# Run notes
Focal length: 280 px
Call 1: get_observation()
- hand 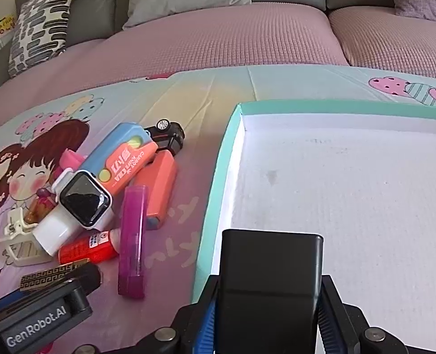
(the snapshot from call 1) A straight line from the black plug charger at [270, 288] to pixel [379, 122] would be 21 centimetres long.
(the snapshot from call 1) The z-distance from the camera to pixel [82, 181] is 20 centimetres.
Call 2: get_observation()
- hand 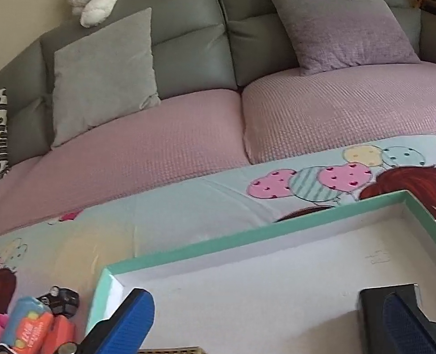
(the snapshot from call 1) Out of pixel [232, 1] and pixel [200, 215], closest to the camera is pixel [200, 215].
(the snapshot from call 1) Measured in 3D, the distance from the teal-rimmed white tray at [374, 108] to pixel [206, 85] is 21 centimetres.
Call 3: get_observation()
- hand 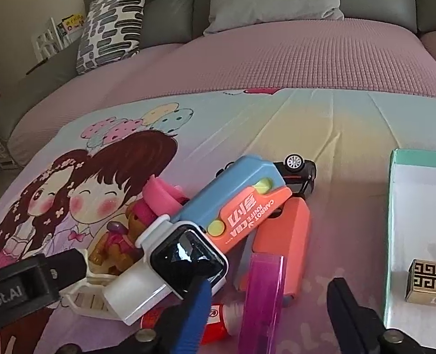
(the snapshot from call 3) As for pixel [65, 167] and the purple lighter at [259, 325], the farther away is pixel [65, 167].
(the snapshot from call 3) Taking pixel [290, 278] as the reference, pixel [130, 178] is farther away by 14 centimetres.
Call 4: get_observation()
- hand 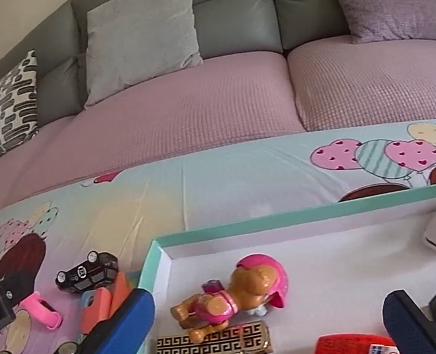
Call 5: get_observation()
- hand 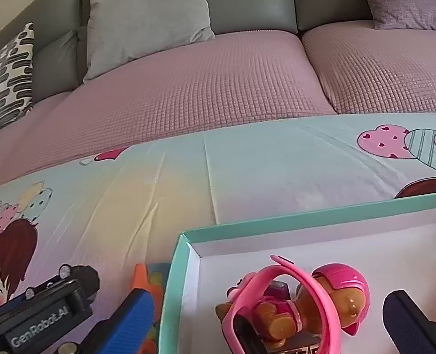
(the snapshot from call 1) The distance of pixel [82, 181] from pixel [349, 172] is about 21 centimetres.
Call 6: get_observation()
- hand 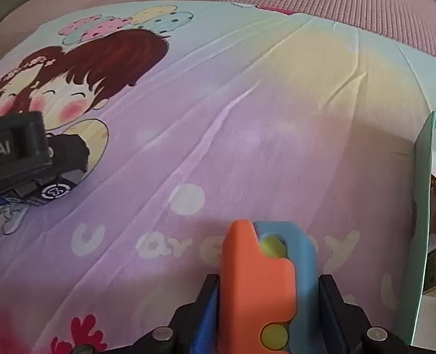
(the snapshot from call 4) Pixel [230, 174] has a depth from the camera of 31 centimetres.
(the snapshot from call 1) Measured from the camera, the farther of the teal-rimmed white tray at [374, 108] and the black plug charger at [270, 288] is the teal-rimmed white tray.
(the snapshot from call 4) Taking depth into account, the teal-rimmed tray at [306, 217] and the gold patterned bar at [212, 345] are 12 centimetres apart.
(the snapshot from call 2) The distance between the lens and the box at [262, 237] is 23 centimetres.
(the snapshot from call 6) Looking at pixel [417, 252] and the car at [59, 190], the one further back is the car at [59, 190].
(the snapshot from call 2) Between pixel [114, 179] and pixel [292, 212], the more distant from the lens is pixel [114, 179].
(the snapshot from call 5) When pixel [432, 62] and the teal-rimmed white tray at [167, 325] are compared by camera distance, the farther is pixel [432, 62].
